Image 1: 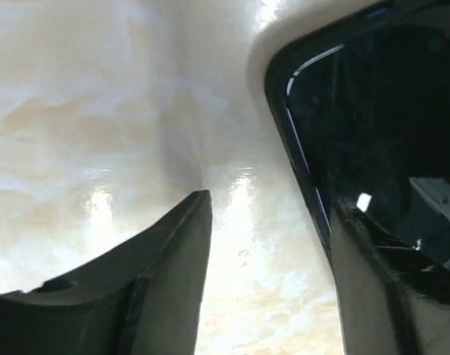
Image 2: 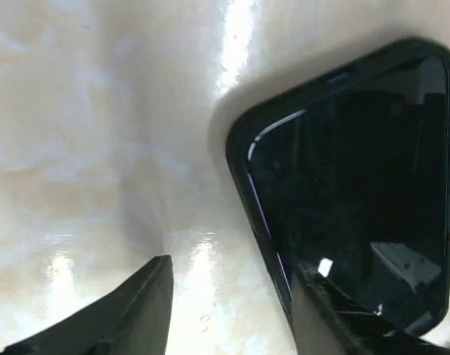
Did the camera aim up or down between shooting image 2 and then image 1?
down

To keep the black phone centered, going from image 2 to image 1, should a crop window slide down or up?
up

